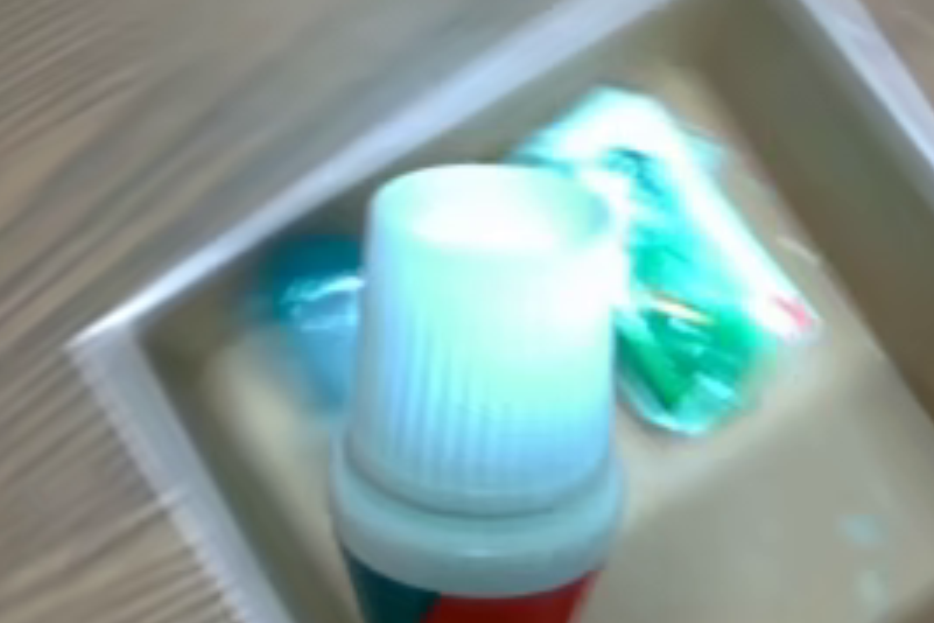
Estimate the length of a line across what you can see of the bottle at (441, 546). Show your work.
Real size ≈ 1.6 cm
Endpoints: (343, 545), (605, 549)
Apparent size = √((605 - 343)² + (549 - 545)²) = 262 px
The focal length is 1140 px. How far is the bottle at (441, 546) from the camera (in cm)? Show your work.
Depth = focal length · real size / apparent size = 1140 · 1.6 / 262 = 7.0 cm
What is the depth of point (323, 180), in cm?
26.4
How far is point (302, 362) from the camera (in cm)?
35.5
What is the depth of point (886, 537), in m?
0.345
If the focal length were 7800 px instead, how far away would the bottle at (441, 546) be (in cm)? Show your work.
Depth = focal length · real size / apparent size = 7800 · 1.6 / 262 = 47.6 cm
